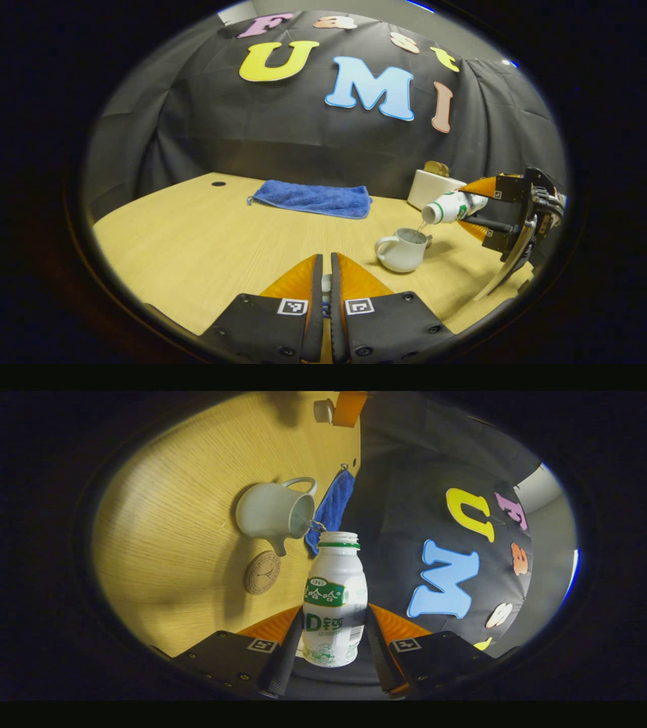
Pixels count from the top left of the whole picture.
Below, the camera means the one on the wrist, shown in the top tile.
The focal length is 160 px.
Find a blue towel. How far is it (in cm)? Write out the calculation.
Location: (313, 200)
Edge pixels: (252, 195), (370, 203)
Apparent size = √((370 − 252)² + (203 − 195)²) = 118 px
True size ≈ 37.3 cm
Distance = focal length × true size / apparent size = 160 × 37.3 / 118 = 50.6 cm
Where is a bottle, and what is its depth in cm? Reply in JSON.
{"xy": [451, 207], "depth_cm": 21.4}
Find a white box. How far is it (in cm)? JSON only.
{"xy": [432, 189], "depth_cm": 52.5}
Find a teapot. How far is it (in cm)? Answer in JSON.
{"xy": [401, 249], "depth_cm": 22.7}
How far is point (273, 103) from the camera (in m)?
0.57
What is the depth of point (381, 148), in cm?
63.3
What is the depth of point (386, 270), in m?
0.23
